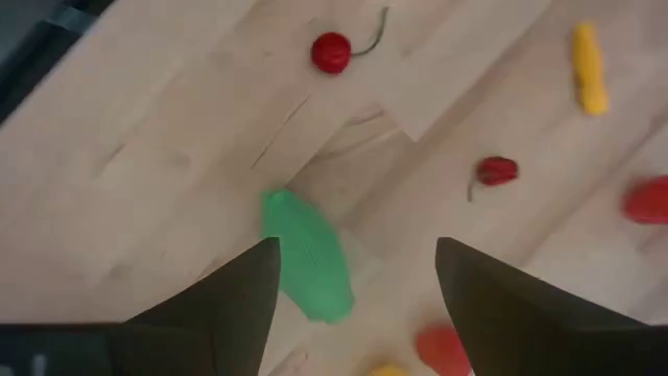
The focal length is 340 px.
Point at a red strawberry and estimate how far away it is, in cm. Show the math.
Pixel: (645, 205)
Edges: (645, 182), (645, 222)
Size in pixels = 222 - 182 = 40 px
True size ≈ 3.3 cm
Depth = focal length × true size / size in pixels = 340 × 3.3 / 40 = 28.1 cm
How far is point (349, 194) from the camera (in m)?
0.239
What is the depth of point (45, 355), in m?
0.034
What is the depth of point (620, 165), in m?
0.267
